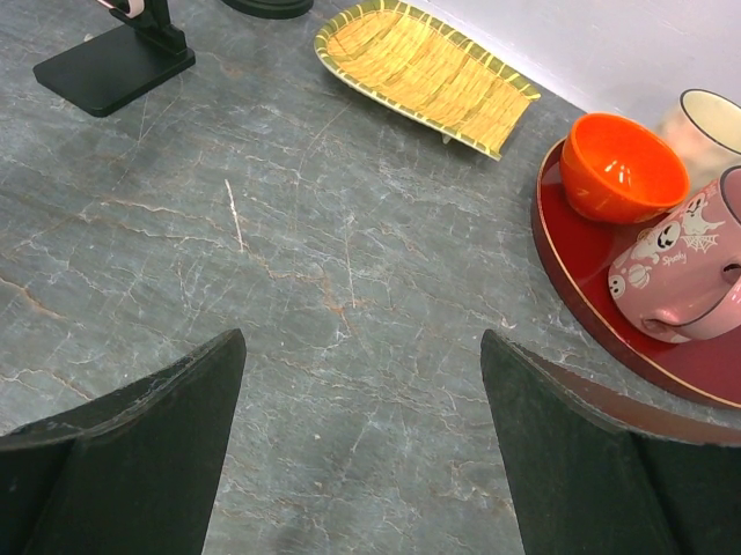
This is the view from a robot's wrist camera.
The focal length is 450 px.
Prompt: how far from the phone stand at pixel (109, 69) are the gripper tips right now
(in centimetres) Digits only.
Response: 36.8

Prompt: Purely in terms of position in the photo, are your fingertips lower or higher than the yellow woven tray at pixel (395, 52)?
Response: Lower.

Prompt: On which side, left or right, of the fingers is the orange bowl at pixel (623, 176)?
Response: right

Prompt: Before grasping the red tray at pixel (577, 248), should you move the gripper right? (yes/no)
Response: Yes.

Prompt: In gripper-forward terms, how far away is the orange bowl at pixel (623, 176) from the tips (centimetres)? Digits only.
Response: 26.1

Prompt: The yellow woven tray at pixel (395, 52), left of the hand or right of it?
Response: right

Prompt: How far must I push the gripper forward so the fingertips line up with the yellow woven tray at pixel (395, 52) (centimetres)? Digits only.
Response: 41.3

